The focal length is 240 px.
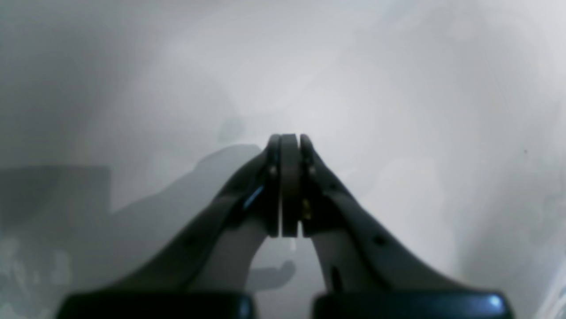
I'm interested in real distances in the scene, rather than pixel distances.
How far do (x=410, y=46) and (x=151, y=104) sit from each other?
0.17m

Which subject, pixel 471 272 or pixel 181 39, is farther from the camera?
pixel 471 272

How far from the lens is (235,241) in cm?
7.5

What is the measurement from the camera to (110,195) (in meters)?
0.13

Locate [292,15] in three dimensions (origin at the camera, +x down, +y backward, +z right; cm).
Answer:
(-9.0, -14.7, 0.3)

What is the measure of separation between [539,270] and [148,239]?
1.009 ft

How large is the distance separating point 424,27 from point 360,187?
122 mm

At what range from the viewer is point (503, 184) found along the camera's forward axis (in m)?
0.19

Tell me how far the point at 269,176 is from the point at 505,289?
0.23 m

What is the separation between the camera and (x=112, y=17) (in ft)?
0.41

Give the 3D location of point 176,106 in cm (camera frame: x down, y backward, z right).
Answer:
(-3.2, -13.6, -6.3)

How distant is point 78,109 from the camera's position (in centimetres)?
12.5

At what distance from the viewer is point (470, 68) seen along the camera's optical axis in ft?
0.58

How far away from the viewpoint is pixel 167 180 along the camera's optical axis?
0.446ft

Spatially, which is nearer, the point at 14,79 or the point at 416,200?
the point at 14,79

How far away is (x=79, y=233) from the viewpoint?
0.416 ft

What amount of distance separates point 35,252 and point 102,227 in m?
0.03

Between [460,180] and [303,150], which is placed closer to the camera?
[303,150]

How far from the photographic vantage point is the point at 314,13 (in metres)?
0.15

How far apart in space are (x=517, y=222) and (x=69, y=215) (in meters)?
0.31

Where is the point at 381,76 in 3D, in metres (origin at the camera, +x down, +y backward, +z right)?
(-0.058, -0.162, 0.063)
